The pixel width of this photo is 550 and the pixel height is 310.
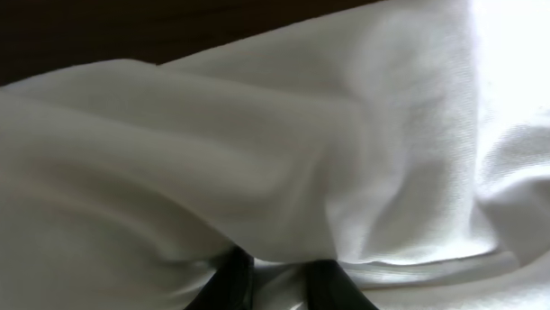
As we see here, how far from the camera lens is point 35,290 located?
88mm

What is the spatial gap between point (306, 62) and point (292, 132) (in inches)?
0.84

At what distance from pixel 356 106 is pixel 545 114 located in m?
0.064

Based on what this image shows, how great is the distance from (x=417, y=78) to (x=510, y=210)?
5.7 centimetres

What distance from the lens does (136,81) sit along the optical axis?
86mm

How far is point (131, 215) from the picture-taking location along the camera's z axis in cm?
8.8

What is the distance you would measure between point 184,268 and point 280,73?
2.69 inches

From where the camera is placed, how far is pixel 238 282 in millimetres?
74

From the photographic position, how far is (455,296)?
0.102m

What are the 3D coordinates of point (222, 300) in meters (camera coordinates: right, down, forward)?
(-0.011, 0.031, 0.062)

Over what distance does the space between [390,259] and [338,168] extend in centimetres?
3.6

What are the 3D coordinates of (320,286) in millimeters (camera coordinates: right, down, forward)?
(11, 33, 73)

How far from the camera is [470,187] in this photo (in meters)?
0.096

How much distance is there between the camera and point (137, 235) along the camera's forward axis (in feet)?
0.293

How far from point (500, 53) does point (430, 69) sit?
0.071ft

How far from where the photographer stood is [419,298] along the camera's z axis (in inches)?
3.98

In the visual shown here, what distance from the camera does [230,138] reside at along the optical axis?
0.088 m

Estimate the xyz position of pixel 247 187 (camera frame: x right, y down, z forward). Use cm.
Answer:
(-0.8, 1.0, 8.7)
